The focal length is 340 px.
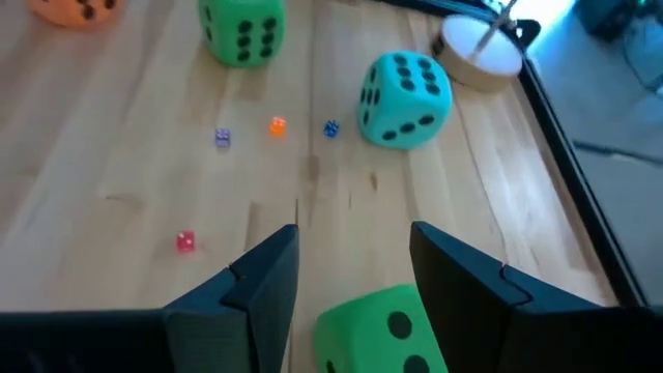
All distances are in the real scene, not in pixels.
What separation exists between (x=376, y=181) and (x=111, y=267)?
0.26 m

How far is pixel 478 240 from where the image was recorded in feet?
1.19

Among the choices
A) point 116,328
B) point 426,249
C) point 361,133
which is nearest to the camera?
point 116,328

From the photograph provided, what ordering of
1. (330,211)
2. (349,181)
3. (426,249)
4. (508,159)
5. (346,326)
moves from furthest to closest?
(508,159), (349,181), (330,211), (346,326), (426,249)

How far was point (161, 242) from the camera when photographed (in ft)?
0.92

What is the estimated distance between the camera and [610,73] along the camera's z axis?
2.69 metres

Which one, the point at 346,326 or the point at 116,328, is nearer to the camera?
the point at 116,328

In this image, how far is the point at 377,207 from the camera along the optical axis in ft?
1.16

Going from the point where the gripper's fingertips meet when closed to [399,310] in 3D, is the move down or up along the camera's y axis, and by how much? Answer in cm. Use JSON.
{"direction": "down", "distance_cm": 6.2}

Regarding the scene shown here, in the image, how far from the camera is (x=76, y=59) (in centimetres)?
35.4

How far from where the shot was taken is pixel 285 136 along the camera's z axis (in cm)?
37.1

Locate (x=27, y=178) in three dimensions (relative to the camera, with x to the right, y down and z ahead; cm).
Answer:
(-25.3, -0.5, 27.9)

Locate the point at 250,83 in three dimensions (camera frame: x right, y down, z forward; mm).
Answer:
(-95, -121, 399)

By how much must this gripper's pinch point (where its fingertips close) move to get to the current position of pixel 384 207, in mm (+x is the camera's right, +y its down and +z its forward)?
(47, 5, 246)

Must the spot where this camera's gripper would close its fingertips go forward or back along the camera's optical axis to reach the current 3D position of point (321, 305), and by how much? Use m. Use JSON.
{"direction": "forward", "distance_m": 0.177}

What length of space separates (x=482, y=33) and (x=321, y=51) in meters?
0.27

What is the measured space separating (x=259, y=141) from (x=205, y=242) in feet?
0.40

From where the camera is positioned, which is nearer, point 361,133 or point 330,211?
point 330,211

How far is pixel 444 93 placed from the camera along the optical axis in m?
0.35

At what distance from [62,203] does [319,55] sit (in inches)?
13.24

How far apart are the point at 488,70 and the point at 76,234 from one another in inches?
20.77

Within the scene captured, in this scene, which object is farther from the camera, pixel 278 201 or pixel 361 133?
pixel 361 133

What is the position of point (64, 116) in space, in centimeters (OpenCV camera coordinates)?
(-25.2, -6.5, 31.7)

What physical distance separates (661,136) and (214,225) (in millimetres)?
3241

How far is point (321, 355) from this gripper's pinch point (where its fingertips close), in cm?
17.2

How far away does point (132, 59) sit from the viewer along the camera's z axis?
37.3cm

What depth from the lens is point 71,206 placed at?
276mm
